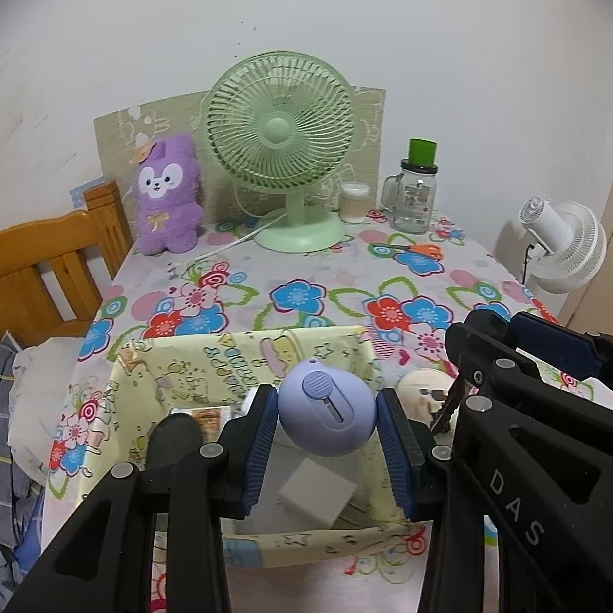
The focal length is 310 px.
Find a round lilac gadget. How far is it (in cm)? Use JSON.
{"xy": [325, 413], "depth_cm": 11.3}
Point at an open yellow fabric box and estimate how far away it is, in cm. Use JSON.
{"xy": [241, 360], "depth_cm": 23.1}
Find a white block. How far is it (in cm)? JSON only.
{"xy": [317, 494], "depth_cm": 18.9}
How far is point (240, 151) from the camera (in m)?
0.362
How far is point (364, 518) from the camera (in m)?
0.191
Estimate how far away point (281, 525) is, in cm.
19.3
